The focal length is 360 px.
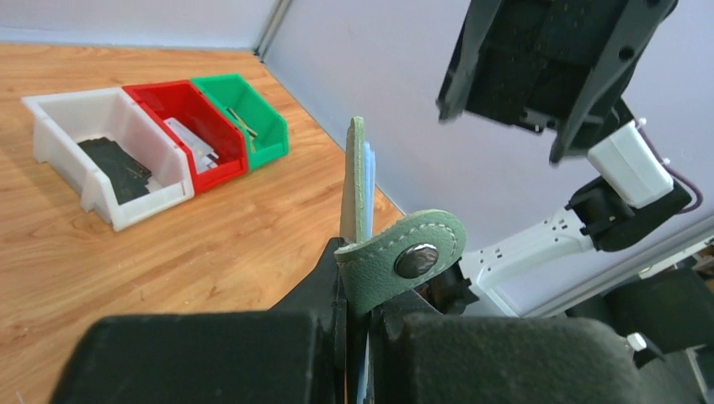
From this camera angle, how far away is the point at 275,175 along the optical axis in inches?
28.28

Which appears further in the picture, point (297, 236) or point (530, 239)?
point (297, 236)

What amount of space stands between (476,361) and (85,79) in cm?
75.9

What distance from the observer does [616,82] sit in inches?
8.69

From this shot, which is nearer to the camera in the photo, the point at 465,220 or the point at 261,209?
the point at 261,209

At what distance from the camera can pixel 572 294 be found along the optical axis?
0.839m

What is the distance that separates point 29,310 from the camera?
0.367 meters

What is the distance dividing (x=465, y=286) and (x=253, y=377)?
60.5 cm

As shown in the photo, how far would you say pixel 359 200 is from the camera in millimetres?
109

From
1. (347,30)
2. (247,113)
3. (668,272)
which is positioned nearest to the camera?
(247,113)

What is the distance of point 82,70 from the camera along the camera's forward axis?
1.959 feet

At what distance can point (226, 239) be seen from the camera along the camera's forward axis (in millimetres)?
559

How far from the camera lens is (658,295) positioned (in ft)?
7.612

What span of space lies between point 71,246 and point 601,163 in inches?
24.87

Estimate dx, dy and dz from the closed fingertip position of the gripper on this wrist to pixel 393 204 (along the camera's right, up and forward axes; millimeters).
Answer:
(82, 23, 832)

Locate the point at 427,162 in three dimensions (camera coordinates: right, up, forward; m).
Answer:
(0.161, 0.110, 0.916)

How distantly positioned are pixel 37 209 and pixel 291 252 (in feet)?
1.106

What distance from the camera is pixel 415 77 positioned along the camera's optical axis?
85.9cm

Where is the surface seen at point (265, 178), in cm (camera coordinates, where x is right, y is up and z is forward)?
(-18.7, 5.1, 69.4)

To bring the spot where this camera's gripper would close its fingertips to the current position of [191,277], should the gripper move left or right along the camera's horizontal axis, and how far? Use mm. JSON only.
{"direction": "left", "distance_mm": 232}

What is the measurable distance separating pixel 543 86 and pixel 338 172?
24.78 inches

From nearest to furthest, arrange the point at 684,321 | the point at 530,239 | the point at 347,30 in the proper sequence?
the point at 530,239 → the point at 347,30 → the point at 684,321

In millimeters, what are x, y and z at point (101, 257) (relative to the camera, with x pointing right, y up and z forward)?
(-319, -64, 437)

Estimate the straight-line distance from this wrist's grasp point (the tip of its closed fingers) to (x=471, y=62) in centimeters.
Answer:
14.1

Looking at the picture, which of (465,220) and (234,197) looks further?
(465,220)

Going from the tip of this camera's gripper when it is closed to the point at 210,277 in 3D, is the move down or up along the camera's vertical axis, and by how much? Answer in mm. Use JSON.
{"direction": "down", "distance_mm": 82}

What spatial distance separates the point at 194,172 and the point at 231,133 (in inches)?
4.47
